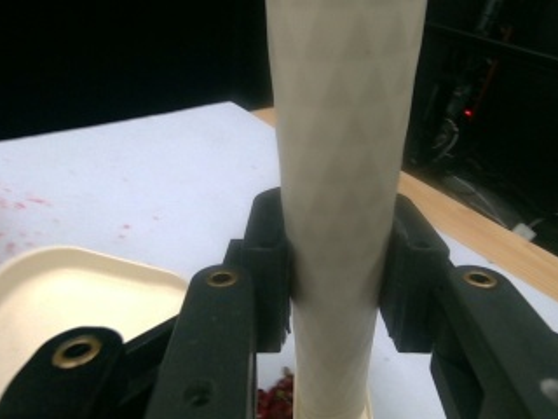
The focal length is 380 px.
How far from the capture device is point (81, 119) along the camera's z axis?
1.04 metres

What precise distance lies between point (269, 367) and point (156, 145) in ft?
0.93

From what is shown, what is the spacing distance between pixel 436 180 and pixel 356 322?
1.83 meters

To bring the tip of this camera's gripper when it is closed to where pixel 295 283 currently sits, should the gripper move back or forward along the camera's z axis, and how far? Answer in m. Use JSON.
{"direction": "back", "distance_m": 0.022}

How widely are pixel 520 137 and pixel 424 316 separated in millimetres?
1765

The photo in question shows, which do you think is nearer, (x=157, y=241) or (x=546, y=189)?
(x=157, y=241)

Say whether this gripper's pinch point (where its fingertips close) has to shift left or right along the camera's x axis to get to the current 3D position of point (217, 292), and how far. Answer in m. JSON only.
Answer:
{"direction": "left", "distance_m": 0.026}

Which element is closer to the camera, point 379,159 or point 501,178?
point 379,159

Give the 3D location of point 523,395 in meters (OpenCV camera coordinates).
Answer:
(0.031, 0.024, 0.046)

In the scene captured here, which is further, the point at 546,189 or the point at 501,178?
the point at 501,178

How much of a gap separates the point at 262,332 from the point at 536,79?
1760 millimetres

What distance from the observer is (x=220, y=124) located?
1.562ft

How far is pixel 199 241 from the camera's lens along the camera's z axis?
30.0cm

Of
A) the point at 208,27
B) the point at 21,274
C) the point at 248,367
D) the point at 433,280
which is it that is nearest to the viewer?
the point at 248,367

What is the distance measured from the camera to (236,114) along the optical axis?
0.51 m

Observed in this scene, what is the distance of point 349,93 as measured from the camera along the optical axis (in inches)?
2.43

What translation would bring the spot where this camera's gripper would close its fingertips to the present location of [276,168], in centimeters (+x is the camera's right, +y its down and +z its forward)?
(-1.6, -5.2, 29.3)

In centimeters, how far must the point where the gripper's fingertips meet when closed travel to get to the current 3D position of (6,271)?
22.0

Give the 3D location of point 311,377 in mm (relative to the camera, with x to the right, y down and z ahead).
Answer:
(9, 48, 106)

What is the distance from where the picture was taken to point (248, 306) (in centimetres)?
6.6

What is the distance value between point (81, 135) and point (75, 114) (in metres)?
0.71

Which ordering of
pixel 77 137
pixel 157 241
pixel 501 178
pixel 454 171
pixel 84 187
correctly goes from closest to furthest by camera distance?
pixel 157 241 < pixel 84 187 < pixel 77 137 < pixel 501 178 < pixel 454 171

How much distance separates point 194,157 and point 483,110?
1.68 metres

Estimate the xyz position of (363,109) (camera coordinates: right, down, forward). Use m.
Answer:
(0.014, -0.017, 0.063)

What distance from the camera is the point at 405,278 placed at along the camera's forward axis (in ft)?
0.25

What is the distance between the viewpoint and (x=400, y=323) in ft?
0.27

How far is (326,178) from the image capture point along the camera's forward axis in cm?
7.1
